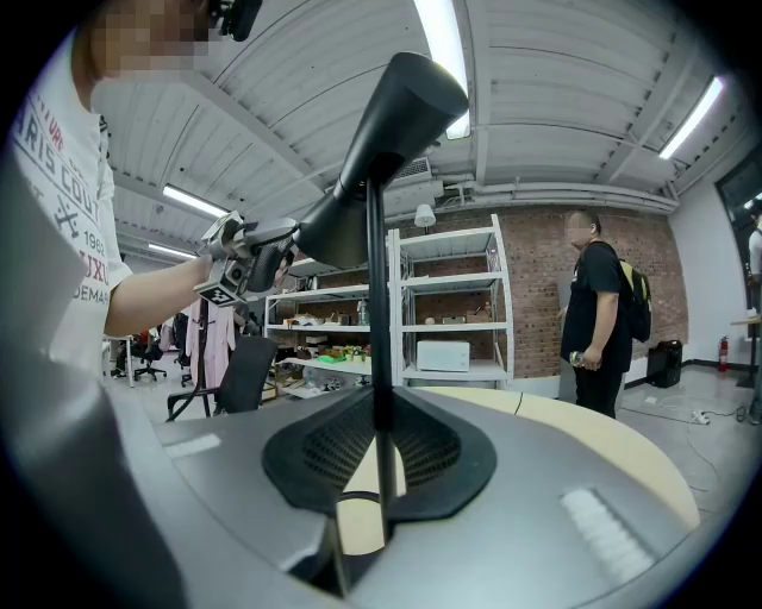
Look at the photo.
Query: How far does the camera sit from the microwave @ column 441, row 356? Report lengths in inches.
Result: Approx. 55.7 in.
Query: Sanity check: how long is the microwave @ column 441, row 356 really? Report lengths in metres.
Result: Approx. 0.433 m.
